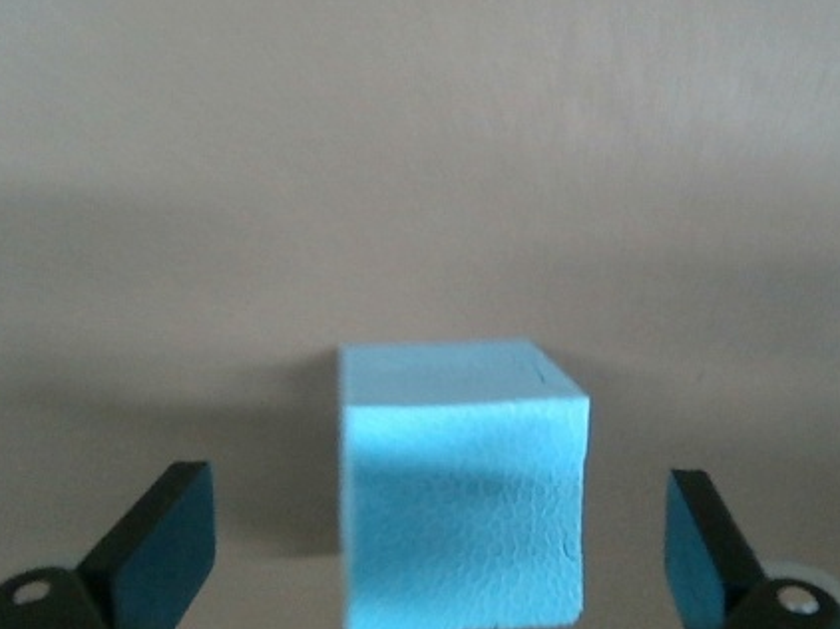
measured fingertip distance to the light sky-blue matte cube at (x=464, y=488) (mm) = 9
